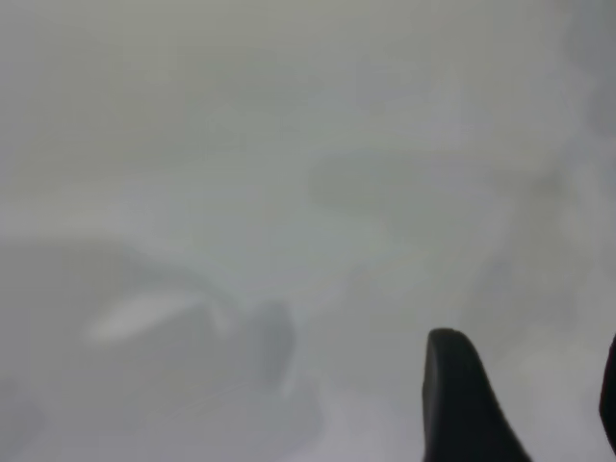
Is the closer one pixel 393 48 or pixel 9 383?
pixel 9 383

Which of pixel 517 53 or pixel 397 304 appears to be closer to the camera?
pixel 397 304

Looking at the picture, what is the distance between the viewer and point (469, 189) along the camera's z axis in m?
0.29

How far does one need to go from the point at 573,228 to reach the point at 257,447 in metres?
0.20

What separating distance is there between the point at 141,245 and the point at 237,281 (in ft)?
0.13

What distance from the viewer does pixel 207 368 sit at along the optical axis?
22.2cm

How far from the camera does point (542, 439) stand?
29.0 centimetres

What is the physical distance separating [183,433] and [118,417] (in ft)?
0.08

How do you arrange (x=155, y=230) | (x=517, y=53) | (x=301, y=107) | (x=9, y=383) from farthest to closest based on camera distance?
(x=517, y=53), (x=301, y=107), (x=155, y=230), (x=9, y=383)

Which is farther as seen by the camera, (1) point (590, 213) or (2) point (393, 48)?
(1) point (590, 213)

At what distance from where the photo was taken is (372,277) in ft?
0.85

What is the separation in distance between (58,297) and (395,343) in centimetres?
13.8

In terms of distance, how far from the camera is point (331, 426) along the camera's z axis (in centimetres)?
24.2

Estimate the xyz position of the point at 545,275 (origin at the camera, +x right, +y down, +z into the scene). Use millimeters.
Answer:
(118, 19, 303)

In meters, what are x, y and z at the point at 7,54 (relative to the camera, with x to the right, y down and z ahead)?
(-0.105, -0.063, 0.203)

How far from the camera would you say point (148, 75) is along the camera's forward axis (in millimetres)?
224

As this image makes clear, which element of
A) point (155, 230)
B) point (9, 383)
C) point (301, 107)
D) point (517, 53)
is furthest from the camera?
point (517, 53)

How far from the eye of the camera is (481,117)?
0.30m

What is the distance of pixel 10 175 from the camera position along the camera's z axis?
0.20 metres

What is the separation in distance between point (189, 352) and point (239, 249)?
0.04 m

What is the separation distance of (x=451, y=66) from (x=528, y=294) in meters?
0.12

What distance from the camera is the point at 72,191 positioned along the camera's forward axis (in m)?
0.21

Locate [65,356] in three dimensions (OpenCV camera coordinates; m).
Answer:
(-0.084, 0.040, 0.201)
